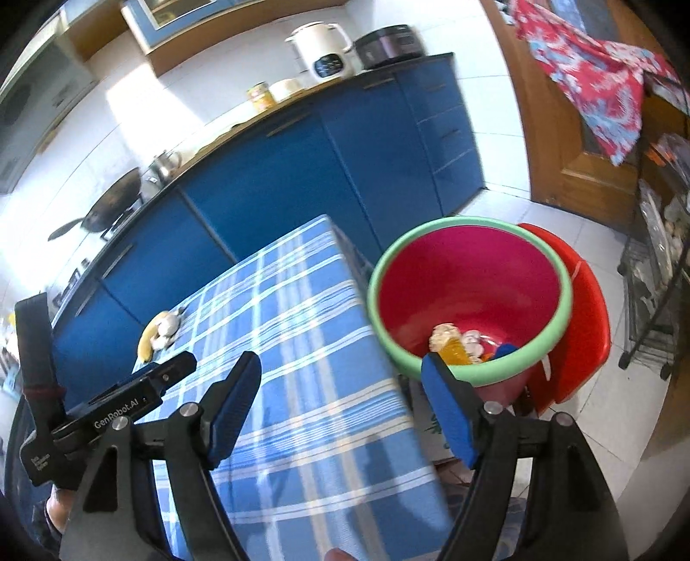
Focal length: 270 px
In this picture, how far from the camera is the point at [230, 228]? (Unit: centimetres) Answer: Somewhere near 72.5 centimetres.
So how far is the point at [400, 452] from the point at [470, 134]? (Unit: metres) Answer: Close to 1.392 metres.
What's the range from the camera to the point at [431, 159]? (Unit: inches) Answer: Depth: 39.4 inches.
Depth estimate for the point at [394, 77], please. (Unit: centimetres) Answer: Maybe 75.8 centimetres.
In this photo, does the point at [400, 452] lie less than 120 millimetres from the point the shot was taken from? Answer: No
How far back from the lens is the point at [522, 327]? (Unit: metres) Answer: The depth is 0.367 metres.
